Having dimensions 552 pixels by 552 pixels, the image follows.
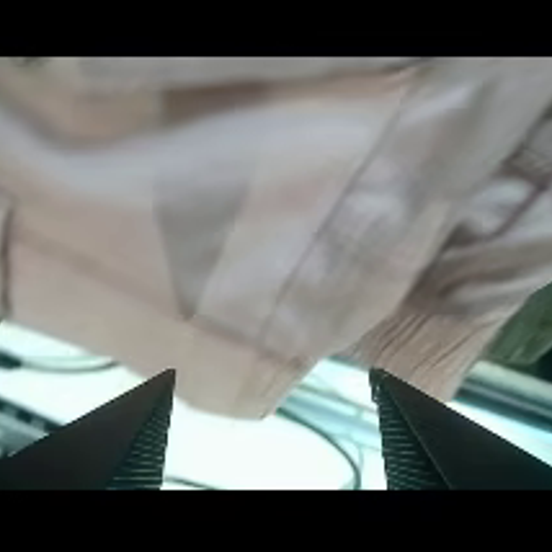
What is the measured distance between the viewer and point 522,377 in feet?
1.078

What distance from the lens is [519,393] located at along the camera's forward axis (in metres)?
0.334

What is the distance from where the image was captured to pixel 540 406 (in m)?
0.333

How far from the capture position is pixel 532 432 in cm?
34.3

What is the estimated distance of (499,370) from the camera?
0.331 metres

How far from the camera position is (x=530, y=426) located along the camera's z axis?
34.2 cm
